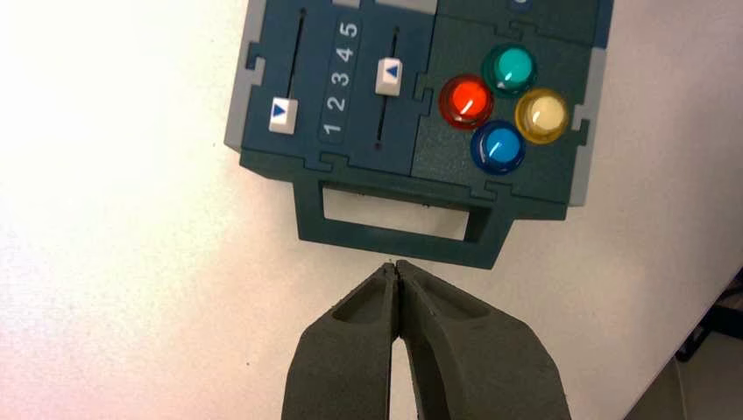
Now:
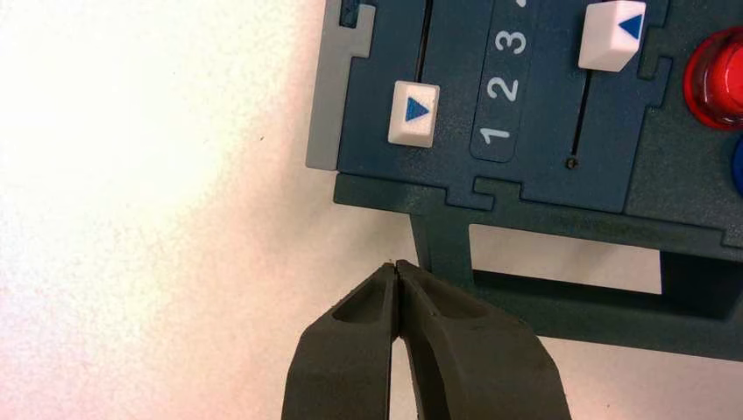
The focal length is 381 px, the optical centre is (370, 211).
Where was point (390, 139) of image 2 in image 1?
[270, 129]
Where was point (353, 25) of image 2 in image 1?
[253, 69]
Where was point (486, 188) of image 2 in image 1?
[328, 159]
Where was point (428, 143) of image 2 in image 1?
[291, 131]
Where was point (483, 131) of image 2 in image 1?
[325, 126]
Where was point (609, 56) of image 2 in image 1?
[386, 87]
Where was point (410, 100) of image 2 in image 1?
[275, 105]
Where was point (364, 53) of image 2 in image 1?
[259, 83]
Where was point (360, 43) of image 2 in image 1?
[256, 78]
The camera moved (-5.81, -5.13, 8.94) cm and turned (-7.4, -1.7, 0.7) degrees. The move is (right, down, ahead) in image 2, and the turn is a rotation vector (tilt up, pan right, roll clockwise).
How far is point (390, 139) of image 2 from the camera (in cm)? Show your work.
Same point in image 1: (270, 129)
Lens distortion: small
With the camera's turn undone = (270, 129) rotated by (7.4, 1.7, -0.7) degrees = (277, 78)
Disparity in x = 277 - 390 = -113 px
Pixels from centre = 277 - 370 = -93 px
Depth = (focal length * move right - pixels from centre * move ahead) / disparity = (381 * (-5.81) - (-93) * 8.94) / (-113) = (-2213.61 - (-831.42)) / (-113) = -1382.19 / (-113) = 12.2 cm
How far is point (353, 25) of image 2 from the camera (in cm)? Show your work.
Same point in image 1: (253, 69)
Lens distortion: small
With the camera's turn undone = (253, 69) rotated by (7.4, 1.7, -0.7) degrees = (257, 13)
Disparity in x = 257 - 353 = -96 px
Pixels from centre = 257 - 370 = -113 px
Depth = (focal length * move right - pixels from centre * move ahead) / disparity = (381 * (-5.81) - (-113) * 8.94) / (-96) = (-2213.61 - (-1010.22)) / (-96) = -1203.39 / (-96) = 12.5 cm
